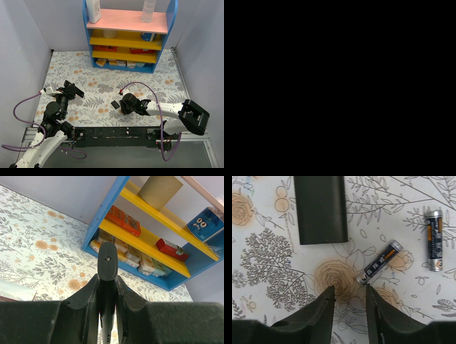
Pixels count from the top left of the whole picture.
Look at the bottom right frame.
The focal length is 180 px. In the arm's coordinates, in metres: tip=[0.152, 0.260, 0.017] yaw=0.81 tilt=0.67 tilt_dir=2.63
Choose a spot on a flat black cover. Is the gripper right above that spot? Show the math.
Flat black cover: at (319, 199)
Where the gripper would land: (351, 287)
Offset right in the image ≈ -0.022 m
Offset up in the image ≈ 0.071 m
Image right, in the arm's axes = (cos(yaw), sin(yaw)) = (cos(0.81), sin(0.81)) = (0.689, 0.724)
Image up, in the arm's axes = (-sin(yaw), cos(yaw)) = (-0.724, 0.689)
Move = offset right × image right + offset up × image up = -0.022 × (0.689, 0.724) + 0.071 × (-0.724, 0.689) = (-0.067, 0.033) m
Target = tip + move = (0.152, 0.260) + (-0.067, 0.033) = (0.085, 0.293) m
Length of the move = √((-0.067)² + 0.033²) = 0.075 m
Lined up (within 0.02 m)? 0.075 ≥ 0.02, so no
